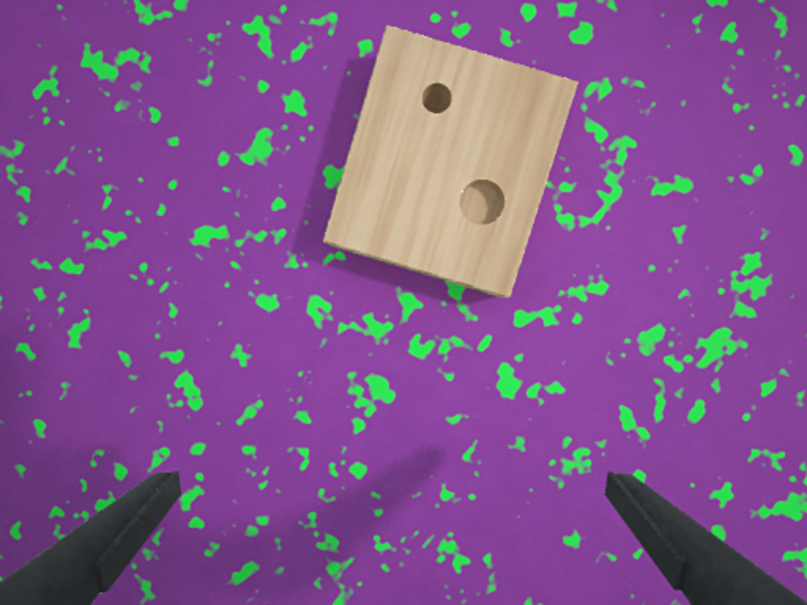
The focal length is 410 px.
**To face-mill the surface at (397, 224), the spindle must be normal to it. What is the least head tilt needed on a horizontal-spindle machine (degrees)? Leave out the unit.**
90

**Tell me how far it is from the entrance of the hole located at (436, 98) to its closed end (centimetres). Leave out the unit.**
1

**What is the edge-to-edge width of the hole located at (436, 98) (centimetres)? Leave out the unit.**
1

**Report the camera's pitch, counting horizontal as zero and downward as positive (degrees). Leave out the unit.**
87

